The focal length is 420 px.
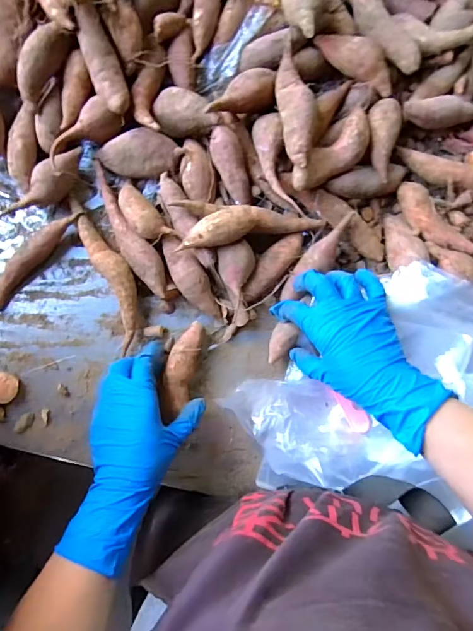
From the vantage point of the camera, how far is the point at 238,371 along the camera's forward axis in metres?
0.453

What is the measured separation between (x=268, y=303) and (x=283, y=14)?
0.974 ft

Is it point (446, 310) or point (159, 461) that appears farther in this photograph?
point (446, 310)

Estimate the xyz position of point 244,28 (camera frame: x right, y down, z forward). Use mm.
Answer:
(8, -304, 440)

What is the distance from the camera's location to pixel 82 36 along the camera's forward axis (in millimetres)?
401

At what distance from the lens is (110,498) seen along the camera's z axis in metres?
0.347

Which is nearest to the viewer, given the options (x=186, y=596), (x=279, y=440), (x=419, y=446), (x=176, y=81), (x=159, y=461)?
(x=186, y=596)

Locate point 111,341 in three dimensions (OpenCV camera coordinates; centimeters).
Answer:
(-13.3, 2.7, 44.3)

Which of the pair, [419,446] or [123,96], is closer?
[419,446]

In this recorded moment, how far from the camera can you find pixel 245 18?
438mm

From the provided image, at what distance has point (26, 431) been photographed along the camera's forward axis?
435mm

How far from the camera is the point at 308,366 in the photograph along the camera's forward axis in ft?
1.344

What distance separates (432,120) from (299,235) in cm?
18.5

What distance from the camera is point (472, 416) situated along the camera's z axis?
32.9 centimetres

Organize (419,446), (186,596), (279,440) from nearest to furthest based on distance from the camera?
(186,596) → (419,446) → (279,440)

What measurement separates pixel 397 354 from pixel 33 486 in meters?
1.241

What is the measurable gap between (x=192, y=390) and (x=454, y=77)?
1.457 ft

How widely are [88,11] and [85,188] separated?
16.4cm

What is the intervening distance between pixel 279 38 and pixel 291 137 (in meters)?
0.118

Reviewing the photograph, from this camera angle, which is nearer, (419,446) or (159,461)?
(419,446)

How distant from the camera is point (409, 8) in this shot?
461mm

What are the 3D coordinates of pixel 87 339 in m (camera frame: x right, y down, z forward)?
(-0.159, 0.026, 0.444)

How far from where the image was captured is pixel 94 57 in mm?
402
